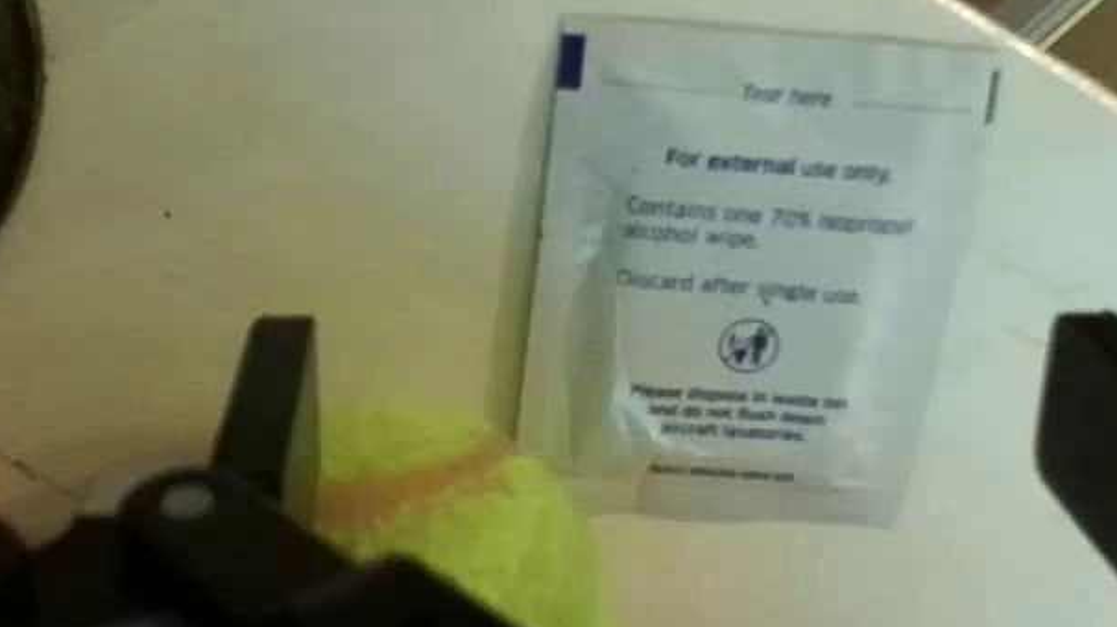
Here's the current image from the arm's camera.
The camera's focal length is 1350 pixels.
the wipe packet grip opening = 62 millimeters
